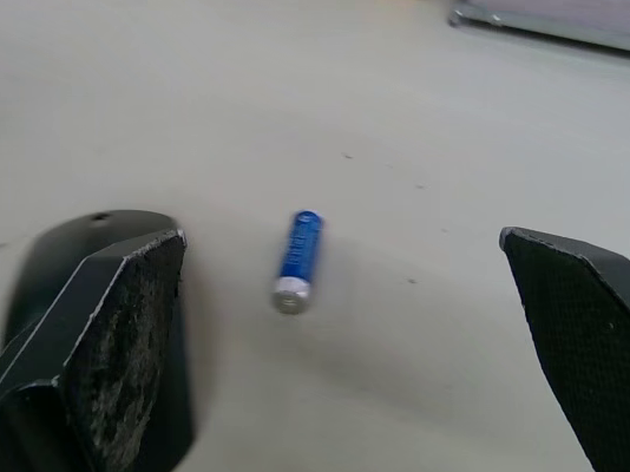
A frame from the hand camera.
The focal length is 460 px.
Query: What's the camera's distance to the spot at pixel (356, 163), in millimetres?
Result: The spot at pixel (356, 163) sits about 258 millimetres away.
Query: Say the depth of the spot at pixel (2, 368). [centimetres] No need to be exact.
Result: Somewhere near 6 centimetres.
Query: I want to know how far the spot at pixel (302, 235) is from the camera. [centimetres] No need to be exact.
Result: The spot at pixel (302, 235) sits about 20 centimetres away.
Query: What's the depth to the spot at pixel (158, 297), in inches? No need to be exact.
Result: 3 inches.
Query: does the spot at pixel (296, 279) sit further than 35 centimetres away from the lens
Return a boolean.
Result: false
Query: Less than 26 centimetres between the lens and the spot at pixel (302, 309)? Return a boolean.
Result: true
